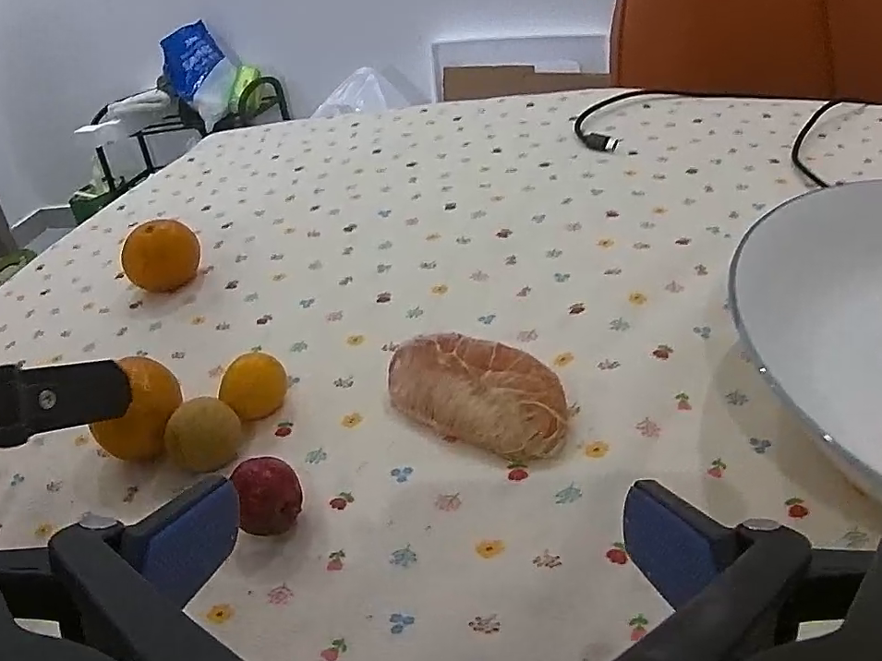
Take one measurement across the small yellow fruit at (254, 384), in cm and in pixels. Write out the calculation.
Physical span: about 2.5 cm
Edge pixels: (231, 363), (279, 407)
Apparent span = sqrt((279 - 231)^2 + (407 - 363)^2) = 65 px
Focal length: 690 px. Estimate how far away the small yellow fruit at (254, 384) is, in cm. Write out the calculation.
Depth = focal length * physical span / apparent span = 690 * 2.5 / 65 = 26.5 cm
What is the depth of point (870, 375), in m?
0.21
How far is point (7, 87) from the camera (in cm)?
219.7
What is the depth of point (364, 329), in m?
0.29
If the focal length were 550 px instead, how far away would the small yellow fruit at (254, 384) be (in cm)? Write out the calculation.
Depth = focal length * physical span / apparent span = 550 * 2.5 / 65 = 21.2 cm
